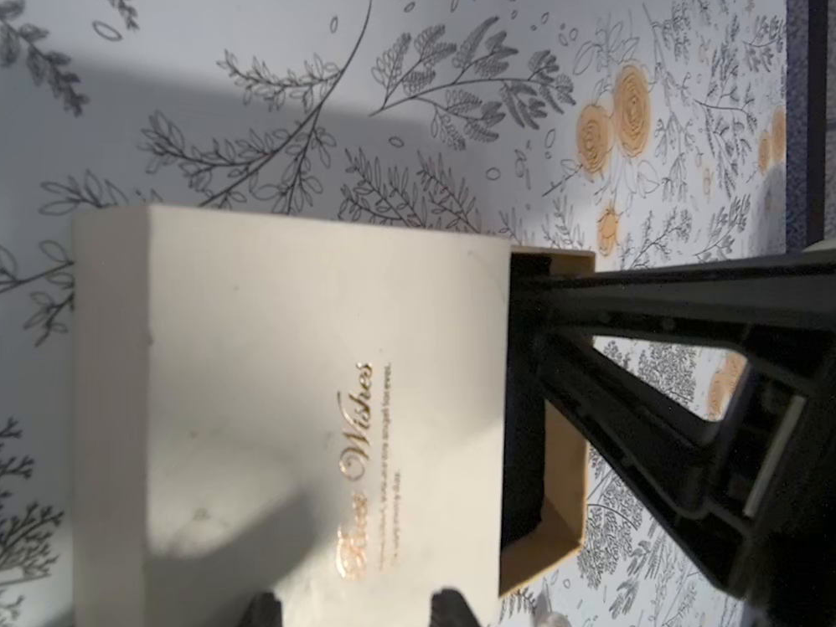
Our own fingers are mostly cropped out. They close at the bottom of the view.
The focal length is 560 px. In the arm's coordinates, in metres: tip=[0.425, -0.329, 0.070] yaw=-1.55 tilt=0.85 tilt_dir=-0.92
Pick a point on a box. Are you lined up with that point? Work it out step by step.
Box: at (286, 353)
Going straight down, the gripper lands at: (309, 593)
Error right in the picture ~ -0.006 m
Error up in the picture ~ 0.041 m
Picture right, in the arm's axes = (cos(yaw), sin(yaw)) = (cos(-1.55), sin(-1.55)) = (0.021, -1.000)
Picture up, in the arm's axes = (-sin(yaw), cos(yaw)) = (1.000, 0.021)
Move = error right * picture right + error up * picture up = -0.006 * (0.021, -1.000) + 0.041 * (1.000, 0.021) = (0.041, 0.007) m
Target = tip + move = (0.425, -0.329) + (0.041, 0.007) = (0.466, -0.322) m
Length of the move = sqrt(0.041**2 + 0.007**2) = 0.042 m
Lined up (within 0.02 m)? 0.042 >= 0.02, so no
